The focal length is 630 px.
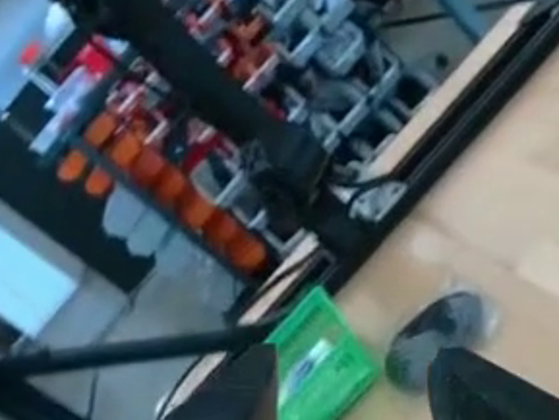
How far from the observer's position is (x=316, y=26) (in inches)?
88.15

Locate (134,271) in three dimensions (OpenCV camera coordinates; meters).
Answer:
(-1.094, 0.474, 4.715)

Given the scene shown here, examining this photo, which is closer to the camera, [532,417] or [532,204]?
[532,417]

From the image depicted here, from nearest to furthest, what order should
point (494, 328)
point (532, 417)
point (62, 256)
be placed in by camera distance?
1. point (532, 417)
2. point (494, 328)
3. point (62, 256)

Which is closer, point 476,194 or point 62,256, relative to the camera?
point 476,194

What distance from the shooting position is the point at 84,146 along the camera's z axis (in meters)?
2.61

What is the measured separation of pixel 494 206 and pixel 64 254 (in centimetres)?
458.0

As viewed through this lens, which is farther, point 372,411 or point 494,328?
point 372,411

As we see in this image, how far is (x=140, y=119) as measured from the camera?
249.0cm

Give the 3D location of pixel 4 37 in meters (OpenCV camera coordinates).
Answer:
(-1.885, -1.172, 4.417)

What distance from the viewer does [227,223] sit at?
9.197 ft

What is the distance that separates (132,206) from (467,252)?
2359mm

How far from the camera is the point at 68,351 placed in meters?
0.65

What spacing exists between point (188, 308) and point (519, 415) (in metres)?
3.71

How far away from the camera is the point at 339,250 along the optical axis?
692 millimetres

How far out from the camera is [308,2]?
222.7cm

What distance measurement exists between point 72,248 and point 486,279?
445.1 centimetres

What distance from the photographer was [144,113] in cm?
242.5

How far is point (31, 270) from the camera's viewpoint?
4749 mm

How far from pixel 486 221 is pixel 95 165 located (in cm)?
232.7

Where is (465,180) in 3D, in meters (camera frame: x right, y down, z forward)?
(0.191, -0.029, 0.643)

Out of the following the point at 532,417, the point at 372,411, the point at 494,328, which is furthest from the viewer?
the point at 372,411

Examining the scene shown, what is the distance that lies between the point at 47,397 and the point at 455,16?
2.39 meters
